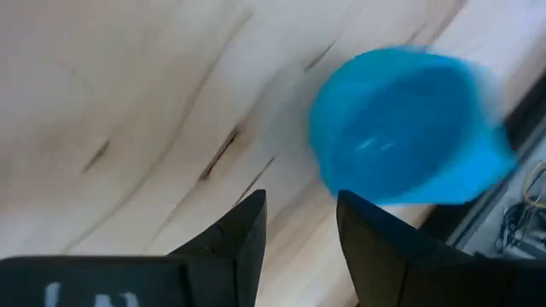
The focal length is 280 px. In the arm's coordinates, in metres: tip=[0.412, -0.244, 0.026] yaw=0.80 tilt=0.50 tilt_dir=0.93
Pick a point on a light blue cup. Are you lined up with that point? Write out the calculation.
Light blue cup: pixel (414, 169)
Spot straight below the gripper: (272, 179)
Gap right in the picture ≈ 0.048 m
Gap up in the picture ≈ 0.010 m
Picture right, in the arm's axes = (cos(yaw), sin(yaw)) = (cos(0.80), sin(0.80)) = (0.697, 0.717)
Picture up, in the arm's axes = (-sin(yaw), cos(yaw)) = (-0.717, 0.697)
Move = gap right × picture right + gap up × picture up = 0.048 × (0.697, 0.717) + 0.010 × (-0.717, 0.697) = (0.026, 0.041) m
New position = tip + move = (0.412, -0.244) + (0.026, 0.041) = (0.438, -0.203) m
Length of the move = √(0.026² + 0.041²) = 0.049 m
Lined up (within 0.02 m)? 0.049 ≥ 0.02, so no
